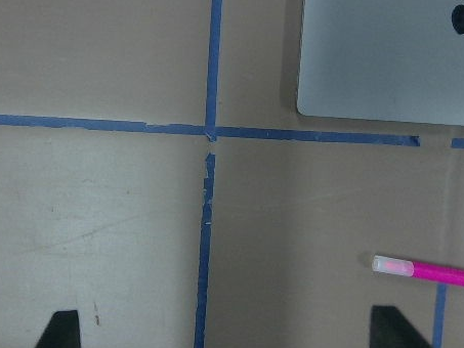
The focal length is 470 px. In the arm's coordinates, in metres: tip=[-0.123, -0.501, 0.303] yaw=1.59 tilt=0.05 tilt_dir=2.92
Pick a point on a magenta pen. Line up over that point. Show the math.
Magenta pen: at (438, 273)
Spot straight below the gripper: (194, 189)
Offset right in the image: about 0.238 m
Offset up in the image: about -0.087 m
Image right, in the arm's axes = (cos(yaw), sin(yaw)) = (cos(1.59), sin(1.59)) = (-0.019, 1.000)
Image up, in the arm's axes = (-sin(yaw), cos(yaw)) = (-1.000, -0.019)
Move = offset right * image right + offset up * image up = 0.238 * (-0.019, 1.000) + (-0.087) * (-1.000, -0.019) = (0.082, 0.240) m
New position = tip + move = (-0.123, -0.501) + (0.082, 0.240) = (-0.041, -0.261) m
Length of the move = sqrt(0.082^2 + 0.240^2) = 0.254 m
Lined up before the move (within 0.02 m)? 0.254 >= 0.02, so no
